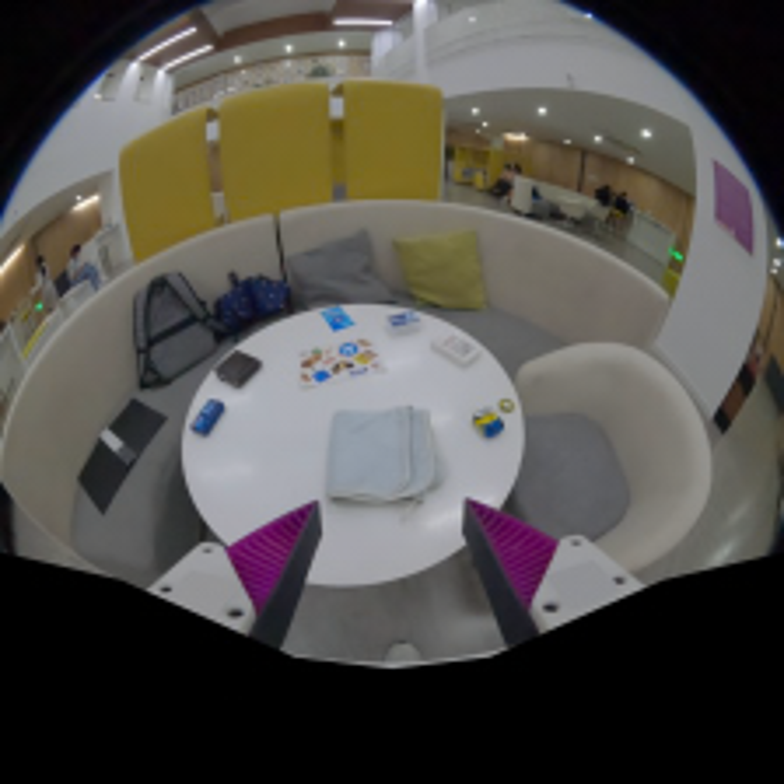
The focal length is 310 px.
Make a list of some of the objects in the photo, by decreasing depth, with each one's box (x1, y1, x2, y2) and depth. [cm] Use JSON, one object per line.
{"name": "yellow pillow", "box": [396, 231, 486, 312], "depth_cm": 138.8}
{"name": "gray pillow", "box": [287, 231, 396, 308], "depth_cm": 136.4}
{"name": "dark blue bag", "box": [248, 276, 290, 318], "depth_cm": 132.8}
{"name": "dark blue bag", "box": [214, 273, 256, 336], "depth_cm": 122.0}
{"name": "gray backpack", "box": [133, 273, 228, 388], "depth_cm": 108.3}
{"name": "blue card packet", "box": [322, 308, 354, 332], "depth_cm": 93.3}
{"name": "white box", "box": [385, 312, 420, 336], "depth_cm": 86.5}
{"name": "sticker sheet", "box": [301, 340, 385, 388], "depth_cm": 79.7}
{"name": "white box", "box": [430, 332, 480, 368], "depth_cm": 79.6}
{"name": "gray pillow", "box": [508, 413, 630, 539], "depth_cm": 75.9}
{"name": "dark brown wallet", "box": [217, 350, 262, 388], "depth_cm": 74.9}
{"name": "blue card packet", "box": [192, 399, 224, 438], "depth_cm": 64.4}
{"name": "folded light blue cloth", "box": [326, 406, 438, 504], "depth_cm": 58.7}

